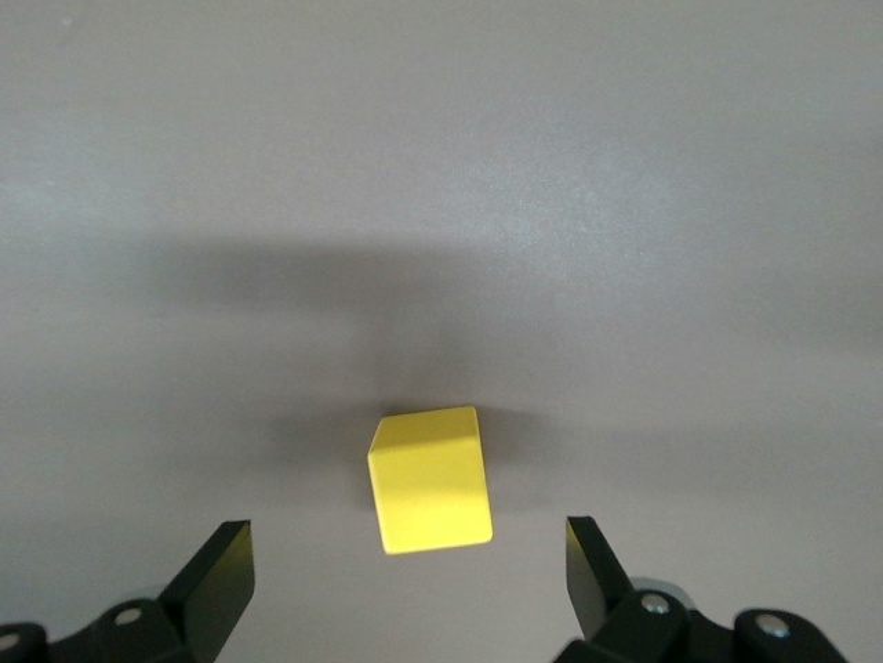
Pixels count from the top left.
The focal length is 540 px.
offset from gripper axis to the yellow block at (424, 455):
Right by 0.3 centimetres and up by 0.1 centimetres.
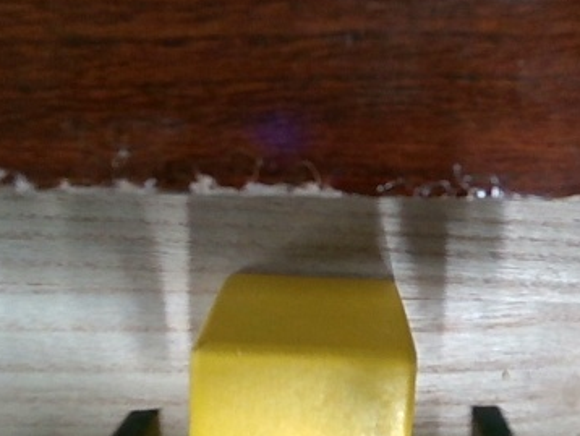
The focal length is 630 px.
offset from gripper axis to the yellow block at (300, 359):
Left by 0.2 centimetres and up by 2.8 centimetres.
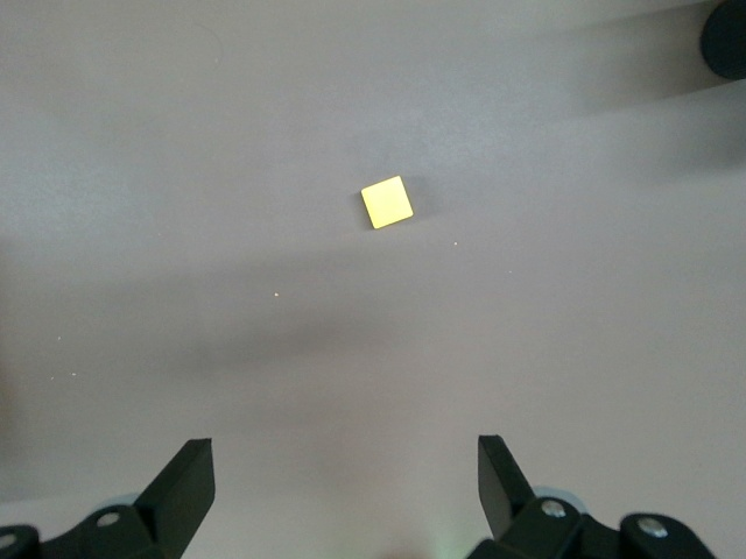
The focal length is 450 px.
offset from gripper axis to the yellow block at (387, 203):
Right by 2.8 centimetres and up by 10.8 centimetres.
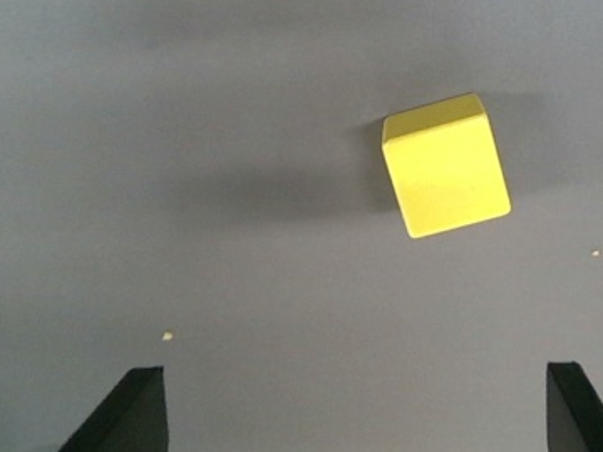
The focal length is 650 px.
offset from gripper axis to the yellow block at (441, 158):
Right by 3.1 centimetres and up by 3.7 centimetres.
